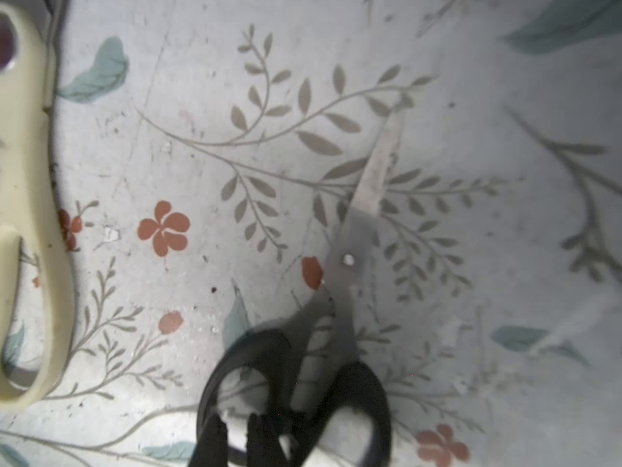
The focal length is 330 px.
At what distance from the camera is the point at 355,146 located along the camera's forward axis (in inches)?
3.80

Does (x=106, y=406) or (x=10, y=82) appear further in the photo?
(x=106, y=406)

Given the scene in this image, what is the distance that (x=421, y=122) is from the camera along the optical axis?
0.096 meters

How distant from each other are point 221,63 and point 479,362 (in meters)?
0.109

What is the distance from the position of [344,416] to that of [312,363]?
0.061ft

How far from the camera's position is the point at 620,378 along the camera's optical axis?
105mm

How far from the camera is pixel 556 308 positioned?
0.103 meters

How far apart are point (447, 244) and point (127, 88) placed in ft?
0.337

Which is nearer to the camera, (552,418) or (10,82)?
(10,82)

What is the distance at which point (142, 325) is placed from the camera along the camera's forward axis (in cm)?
10.1

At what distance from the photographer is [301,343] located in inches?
4.03

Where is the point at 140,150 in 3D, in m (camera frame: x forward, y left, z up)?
(0.095, 0.054, 0.024)

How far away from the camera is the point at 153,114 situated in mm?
94

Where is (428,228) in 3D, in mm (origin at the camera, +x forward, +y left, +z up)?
(100, -31, 1)

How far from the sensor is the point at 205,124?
9.5cm

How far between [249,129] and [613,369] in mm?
116

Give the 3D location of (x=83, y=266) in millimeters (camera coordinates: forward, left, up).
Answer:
(98, 77, -10)

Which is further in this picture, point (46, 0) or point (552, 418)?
point (552, 418)

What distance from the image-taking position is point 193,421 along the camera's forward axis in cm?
10.5

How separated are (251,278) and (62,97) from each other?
0.266ft

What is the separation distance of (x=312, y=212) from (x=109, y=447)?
4.29 inches
